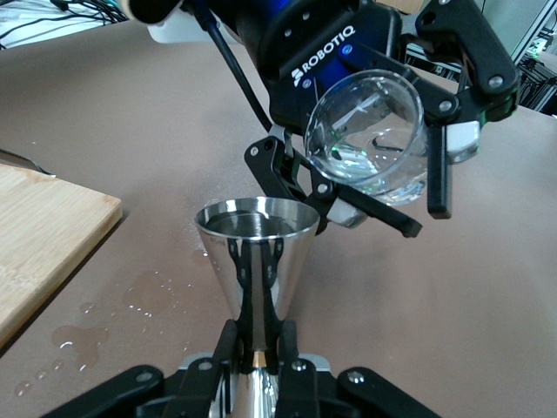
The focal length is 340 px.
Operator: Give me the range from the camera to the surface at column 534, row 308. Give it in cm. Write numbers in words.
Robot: thirty-four centimetres
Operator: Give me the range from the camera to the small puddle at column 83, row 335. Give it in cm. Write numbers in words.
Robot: twenty-one centimetres
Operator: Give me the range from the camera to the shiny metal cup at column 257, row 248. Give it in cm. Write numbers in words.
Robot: eleven centimetres
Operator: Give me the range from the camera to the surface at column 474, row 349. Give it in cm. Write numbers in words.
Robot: twenty-eight centimetres
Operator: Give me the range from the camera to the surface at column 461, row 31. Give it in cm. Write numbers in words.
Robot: sixteen centimetres
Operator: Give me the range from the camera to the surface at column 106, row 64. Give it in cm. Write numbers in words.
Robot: fifty-one centimetres
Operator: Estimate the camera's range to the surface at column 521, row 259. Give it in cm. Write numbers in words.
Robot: forty-one centimetres
